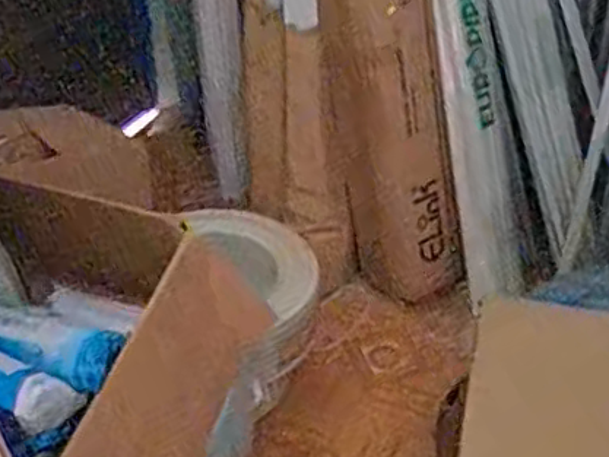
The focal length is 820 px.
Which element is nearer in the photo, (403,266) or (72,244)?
(72,244)

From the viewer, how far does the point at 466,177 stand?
208.4 centimetres

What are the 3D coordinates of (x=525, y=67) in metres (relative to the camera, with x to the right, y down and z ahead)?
(0.549, -0.399, 2.053)

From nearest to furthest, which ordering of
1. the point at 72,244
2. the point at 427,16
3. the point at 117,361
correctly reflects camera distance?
1. the point at 117,361
2. the point at 72,244
3. the point at 427,16

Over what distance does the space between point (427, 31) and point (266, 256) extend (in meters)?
0.673

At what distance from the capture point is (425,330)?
2078 millimetres

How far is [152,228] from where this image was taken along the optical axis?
1308 mm

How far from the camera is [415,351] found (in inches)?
81.82

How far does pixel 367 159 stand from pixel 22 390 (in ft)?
4.294

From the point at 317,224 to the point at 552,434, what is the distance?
0.839m

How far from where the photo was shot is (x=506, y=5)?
6.667 feet

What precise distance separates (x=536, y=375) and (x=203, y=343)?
2.588 ft

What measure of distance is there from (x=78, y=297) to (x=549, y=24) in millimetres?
1390

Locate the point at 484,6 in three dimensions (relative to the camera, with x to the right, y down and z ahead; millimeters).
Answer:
(426, -524, 1963)

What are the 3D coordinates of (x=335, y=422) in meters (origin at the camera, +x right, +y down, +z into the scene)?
(0.068, 0.428, 1.792)

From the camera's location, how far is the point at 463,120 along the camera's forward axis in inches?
80.34

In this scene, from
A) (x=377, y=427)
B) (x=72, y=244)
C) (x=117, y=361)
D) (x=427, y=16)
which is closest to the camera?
(x=117, y=361)

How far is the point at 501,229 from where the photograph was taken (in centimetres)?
205.8

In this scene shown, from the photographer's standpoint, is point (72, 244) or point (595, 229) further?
point (595, 229)

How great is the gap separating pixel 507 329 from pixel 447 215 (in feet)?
1.356

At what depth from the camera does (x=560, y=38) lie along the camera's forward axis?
2.101 meters

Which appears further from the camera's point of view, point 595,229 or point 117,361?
point 595,229

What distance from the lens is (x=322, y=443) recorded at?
1.764 meters
